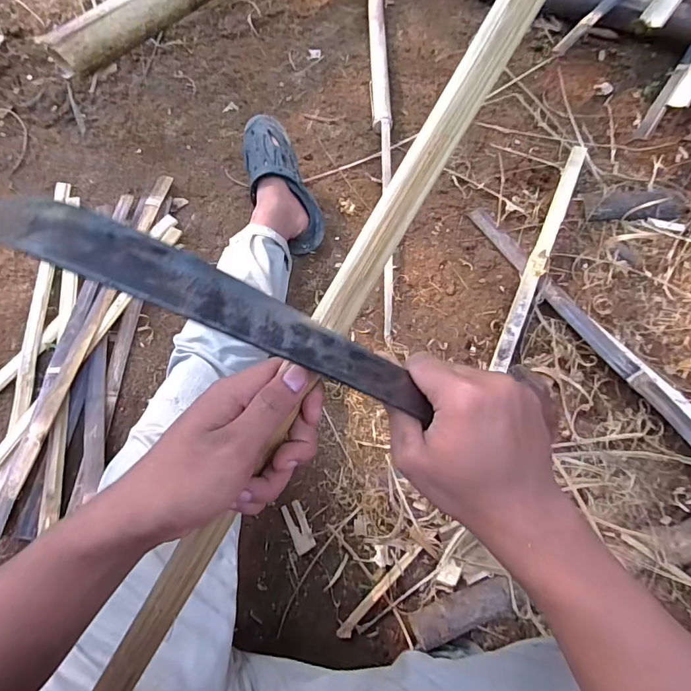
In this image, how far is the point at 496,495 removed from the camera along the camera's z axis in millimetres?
255

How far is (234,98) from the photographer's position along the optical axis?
992mm

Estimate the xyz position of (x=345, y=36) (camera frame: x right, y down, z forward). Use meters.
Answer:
(-0.007, -0.746, 1.069)

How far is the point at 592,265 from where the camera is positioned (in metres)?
0.896

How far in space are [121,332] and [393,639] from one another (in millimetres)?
657

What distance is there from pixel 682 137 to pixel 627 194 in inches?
9.60

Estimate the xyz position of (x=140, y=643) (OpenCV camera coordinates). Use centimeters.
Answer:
(-13.6, 19.4, 28.1)

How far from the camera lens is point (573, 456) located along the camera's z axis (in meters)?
0.754

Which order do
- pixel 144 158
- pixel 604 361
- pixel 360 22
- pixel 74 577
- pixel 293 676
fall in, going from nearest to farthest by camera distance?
pixel 74 577 → pixel 293 676 → pixel 604 361 → pixel 144 158 → pixel 360 22

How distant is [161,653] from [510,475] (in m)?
0.358

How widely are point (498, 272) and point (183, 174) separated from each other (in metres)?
0.676

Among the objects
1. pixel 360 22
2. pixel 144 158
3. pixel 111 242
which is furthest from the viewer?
pixel 360 22

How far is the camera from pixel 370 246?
25.4 cm

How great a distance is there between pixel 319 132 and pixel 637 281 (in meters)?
0.707

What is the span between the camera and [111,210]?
0.840 meters

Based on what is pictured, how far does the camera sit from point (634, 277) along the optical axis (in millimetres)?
907

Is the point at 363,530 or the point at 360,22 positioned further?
the point at 360,22

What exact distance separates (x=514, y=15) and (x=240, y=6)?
114.3 centimetres

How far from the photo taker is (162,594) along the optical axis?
27.5 cm

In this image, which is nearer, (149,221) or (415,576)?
(415,576)

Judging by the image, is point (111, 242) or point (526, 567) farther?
point (526, 567)

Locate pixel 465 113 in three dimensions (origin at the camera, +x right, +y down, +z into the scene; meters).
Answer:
(0.064, -0.128, 0.251)

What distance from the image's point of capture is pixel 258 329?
223 millimetres
